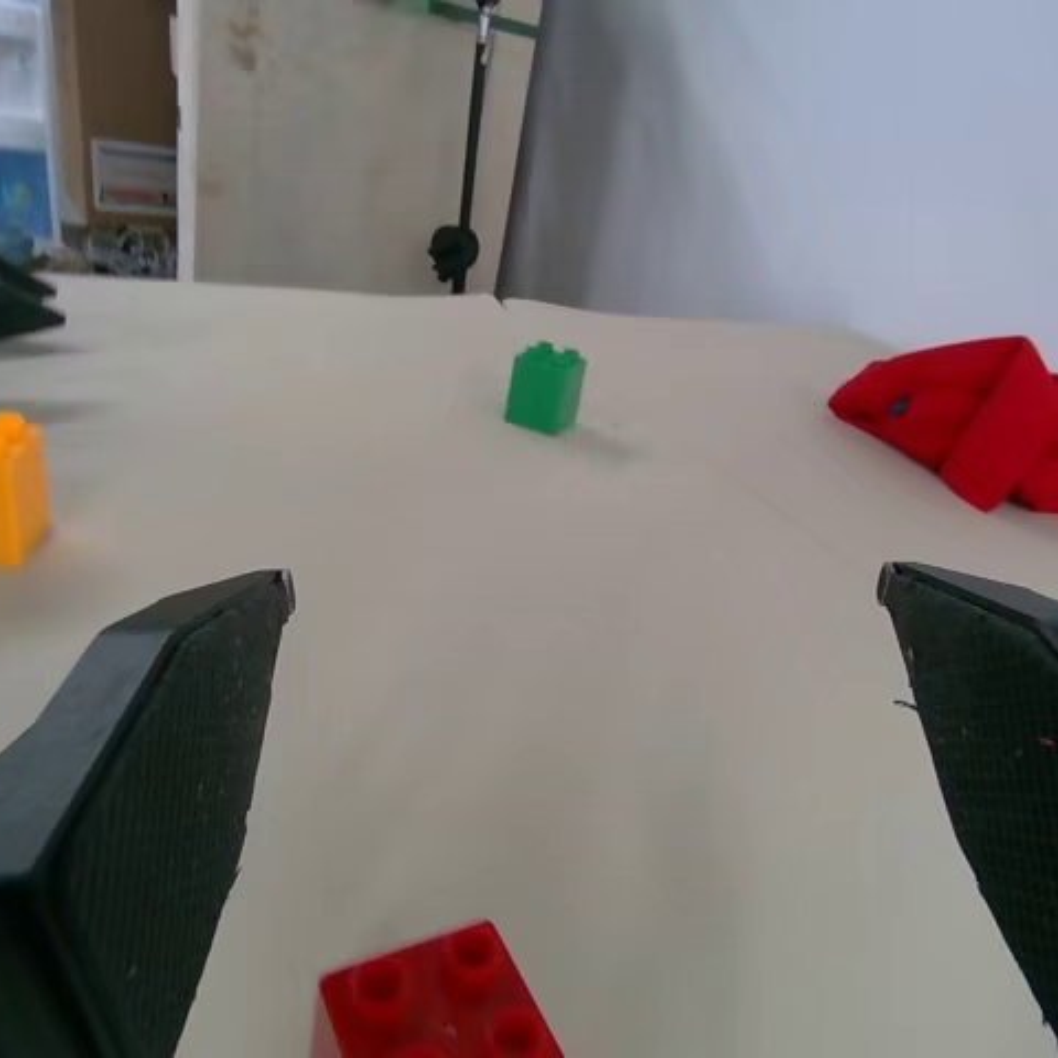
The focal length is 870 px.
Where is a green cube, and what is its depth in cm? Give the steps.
Pixel: (547, 380)
Edges: (537, 430), (553, 350)
Size in pixels = sqrt((553 - 537)^2 + (430 - 350)^2) = 82 px
True size ≈ 4.4 cm
Distance from the camera = focal length * true size / size in pixels = 870 * 4.4 / 82 = 46.7 cm
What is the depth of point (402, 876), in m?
0.198
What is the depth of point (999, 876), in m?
0.079
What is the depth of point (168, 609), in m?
0.082
